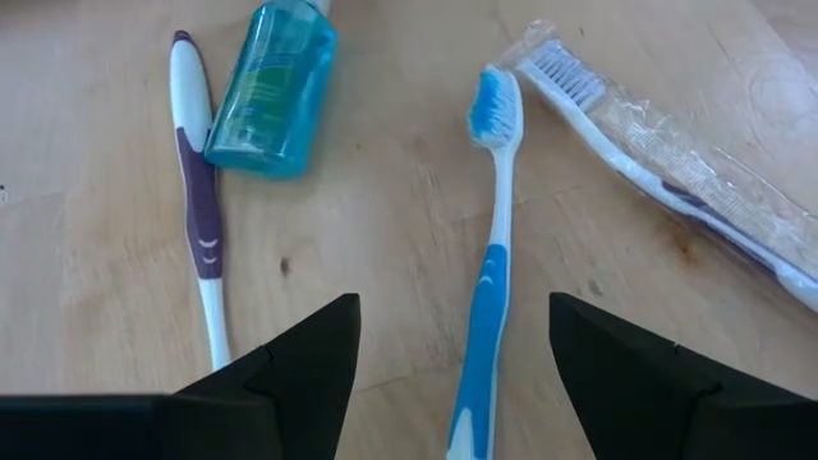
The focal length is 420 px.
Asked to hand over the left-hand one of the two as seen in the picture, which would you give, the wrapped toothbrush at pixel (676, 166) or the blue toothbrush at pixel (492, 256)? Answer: The blue toothbrush.
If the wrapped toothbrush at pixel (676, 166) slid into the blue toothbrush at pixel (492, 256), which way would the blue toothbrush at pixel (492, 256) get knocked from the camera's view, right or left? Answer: Left.
